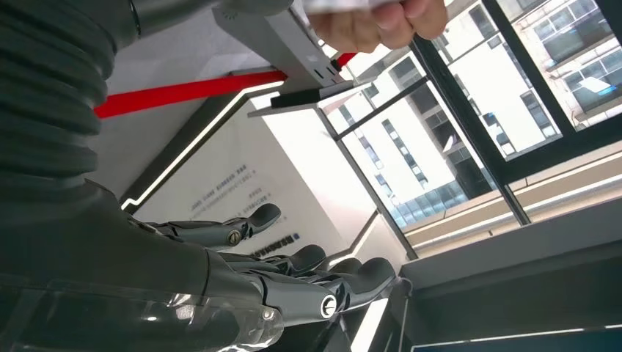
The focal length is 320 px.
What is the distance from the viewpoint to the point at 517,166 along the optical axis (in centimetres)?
218.2
